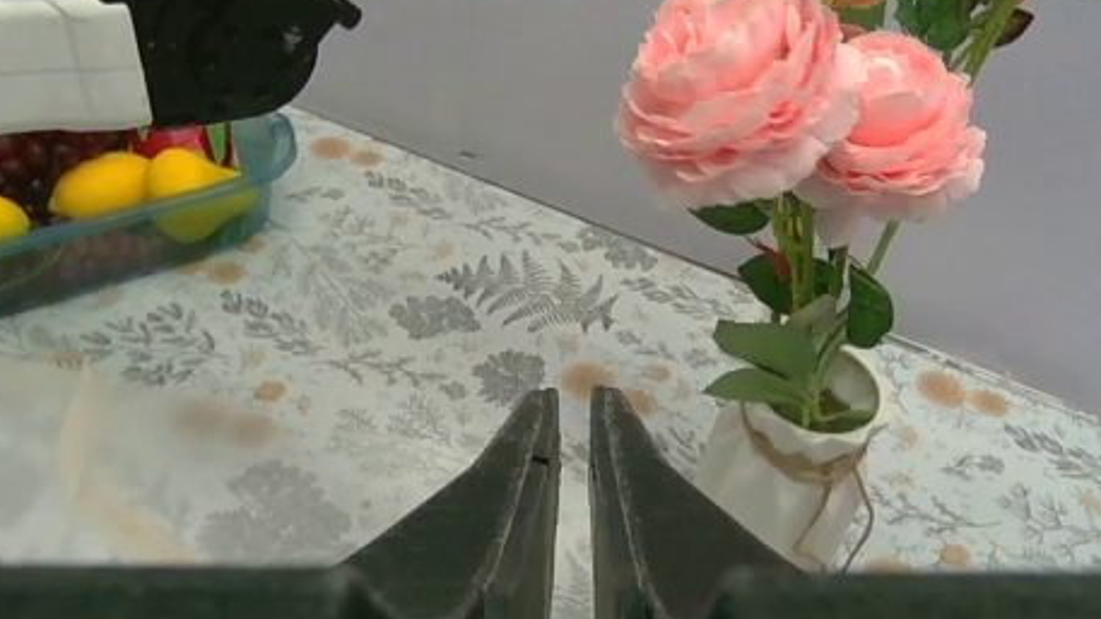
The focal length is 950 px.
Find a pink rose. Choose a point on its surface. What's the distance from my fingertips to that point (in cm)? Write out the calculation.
Where the fingertips would meet: pixel (572, 407), depth ≈ 14.9 cm
Pink rose: pixel (733, 107), depth ≈ 24.4 cm
Forward = object depth − fingertip depth = 24.4 − 14.9 = 9.5 cm
Right of the fingertips ≈ 4.1 cm
Down from the fingertips ≈ -6.5 cm
Total distance = √(forward² + right² + down²) = √(9.5² + 4.1² + (-6.5)²) = 12.2 cm
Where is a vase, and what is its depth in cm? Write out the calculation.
Location: (786, 480)
Edge pixels: (707, 440), (864, 465)
Size in pixels = √((864 − 707)² + (465 − 440)²) = 159 px
Real size ≈ 7.5 cm
Depth = focal length × real size / size in pixels = 950 × 7.5 / 159 = 44.8 cm
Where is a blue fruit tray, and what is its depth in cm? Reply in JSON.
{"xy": [63, 261], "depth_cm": 72.9}
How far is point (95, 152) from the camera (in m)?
0.779
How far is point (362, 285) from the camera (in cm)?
79.7
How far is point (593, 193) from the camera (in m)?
0.901
